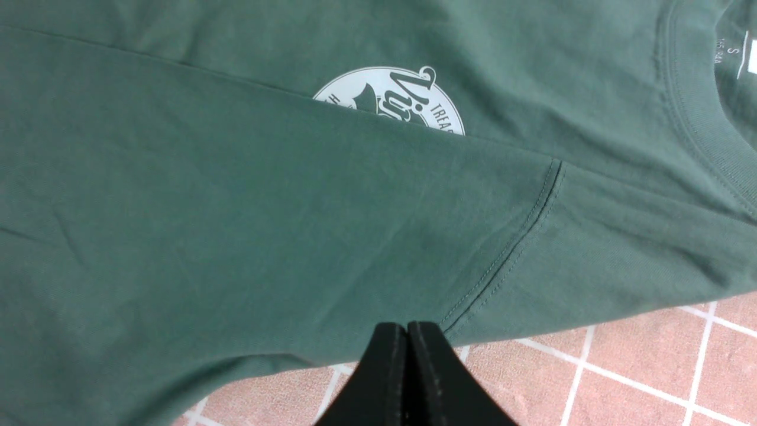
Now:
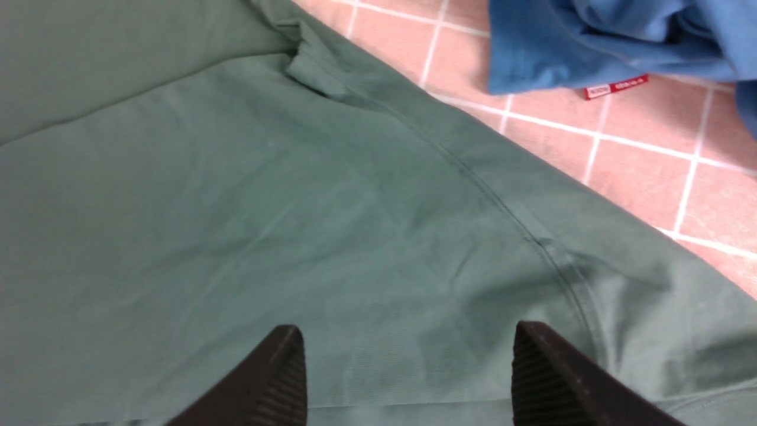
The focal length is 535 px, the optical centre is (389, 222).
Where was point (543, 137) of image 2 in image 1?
out of view
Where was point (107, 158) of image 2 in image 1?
out of view
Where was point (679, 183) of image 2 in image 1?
out of view
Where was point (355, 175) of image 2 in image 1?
out of view
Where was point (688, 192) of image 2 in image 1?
out of view
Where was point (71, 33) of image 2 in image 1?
out of view
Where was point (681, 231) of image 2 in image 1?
out of view
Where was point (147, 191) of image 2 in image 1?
out of view
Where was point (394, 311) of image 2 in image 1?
out of view
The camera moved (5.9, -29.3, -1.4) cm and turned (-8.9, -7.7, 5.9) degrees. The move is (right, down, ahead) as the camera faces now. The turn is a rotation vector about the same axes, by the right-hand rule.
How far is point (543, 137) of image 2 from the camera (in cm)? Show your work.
Match in image 1: out of view, so can't triangulate
Estimated depth ≈ 27.6 cm
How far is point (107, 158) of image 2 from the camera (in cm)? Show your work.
Match in image 1: out of view, so can't triangulate
Estimated depth ≈ 28.3 cm
